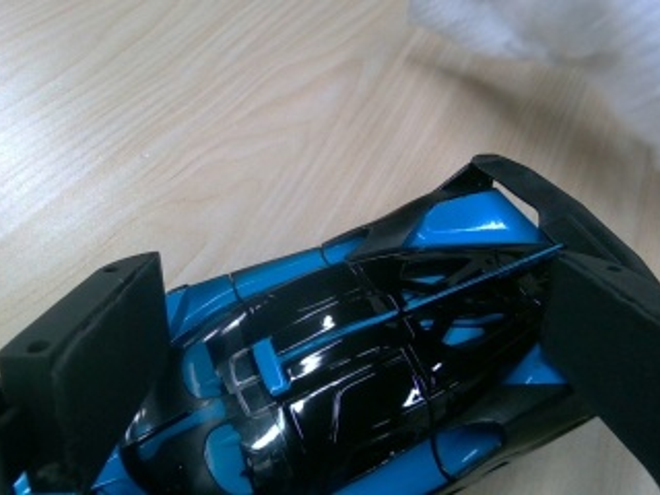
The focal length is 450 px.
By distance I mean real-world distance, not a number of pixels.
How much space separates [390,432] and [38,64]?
0.230 meters

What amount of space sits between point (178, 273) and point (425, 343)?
8.3 centimetres

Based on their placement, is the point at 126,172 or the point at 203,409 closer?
the point at 203,409

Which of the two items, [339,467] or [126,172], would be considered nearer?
[339,467]

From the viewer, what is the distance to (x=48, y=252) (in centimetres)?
14.1

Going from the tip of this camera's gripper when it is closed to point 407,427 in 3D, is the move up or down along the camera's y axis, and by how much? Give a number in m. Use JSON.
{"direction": "down", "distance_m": 0.027}

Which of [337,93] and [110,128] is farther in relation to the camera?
[337,93]

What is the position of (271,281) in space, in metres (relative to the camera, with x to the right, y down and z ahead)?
(-0.015, 0.008, 0.110)

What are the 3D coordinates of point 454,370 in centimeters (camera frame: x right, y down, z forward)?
(2.5, 2.5, 9.1)

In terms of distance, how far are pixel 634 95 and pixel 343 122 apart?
100mm

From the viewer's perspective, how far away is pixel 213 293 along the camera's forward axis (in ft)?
0.354

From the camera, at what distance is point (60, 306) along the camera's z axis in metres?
0.068

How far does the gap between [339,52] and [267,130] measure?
7.0 centimetres

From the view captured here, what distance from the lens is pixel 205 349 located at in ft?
0.314

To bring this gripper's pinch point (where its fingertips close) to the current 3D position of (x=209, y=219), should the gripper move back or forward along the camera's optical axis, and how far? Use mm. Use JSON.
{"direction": "forward", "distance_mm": 39}

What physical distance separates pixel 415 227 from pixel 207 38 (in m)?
0.173

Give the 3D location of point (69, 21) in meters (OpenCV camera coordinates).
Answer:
(-0.141, -0.122, 0.234)

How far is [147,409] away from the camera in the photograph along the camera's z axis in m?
0.083

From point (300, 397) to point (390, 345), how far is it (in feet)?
0.067

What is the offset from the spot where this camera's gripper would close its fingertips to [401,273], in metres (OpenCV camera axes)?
(0.011, -0.002, -0.011)

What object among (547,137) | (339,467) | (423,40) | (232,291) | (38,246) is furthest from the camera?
(423,40)

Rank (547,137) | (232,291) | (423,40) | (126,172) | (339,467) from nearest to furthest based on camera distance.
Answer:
(339,467)
(232,291)
(126,172)
(547,137)
(423,40)

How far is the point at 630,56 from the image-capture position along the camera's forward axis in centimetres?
13.3

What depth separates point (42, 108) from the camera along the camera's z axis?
0.615 feet

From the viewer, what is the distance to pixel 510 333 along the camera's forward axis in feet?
0.326

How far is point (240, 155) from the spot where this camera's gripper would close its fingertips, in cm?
8.3

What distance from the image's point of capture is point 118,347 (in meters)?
0.071
